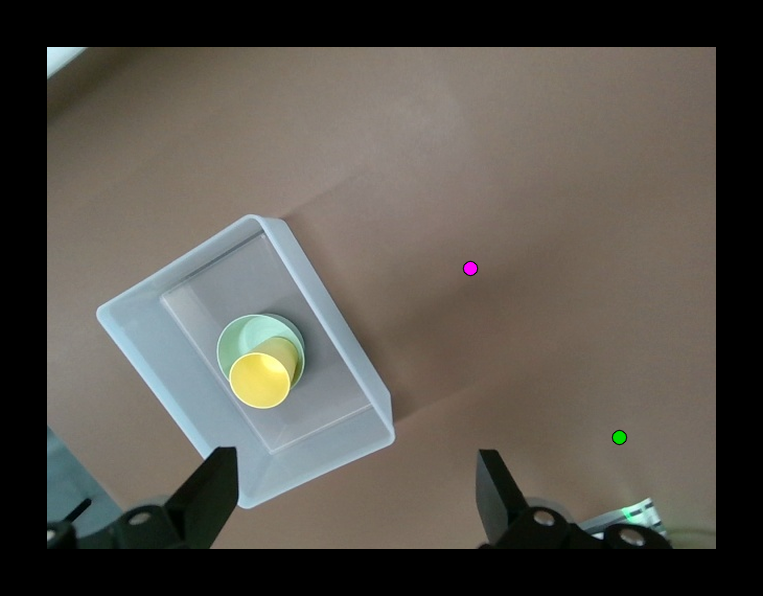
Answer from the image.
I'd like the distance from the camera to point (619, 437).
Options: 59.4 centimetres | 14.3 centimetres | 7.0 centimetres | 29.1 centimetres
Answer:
59.4 centimetres
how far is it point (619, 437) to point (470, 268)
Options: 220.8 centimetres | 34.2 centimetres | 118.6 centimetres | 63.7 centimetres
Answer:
34.2 centimetres
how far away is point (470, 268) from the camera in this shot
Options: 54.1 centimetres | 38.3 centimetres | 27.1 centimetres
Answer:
54.1 centimetres
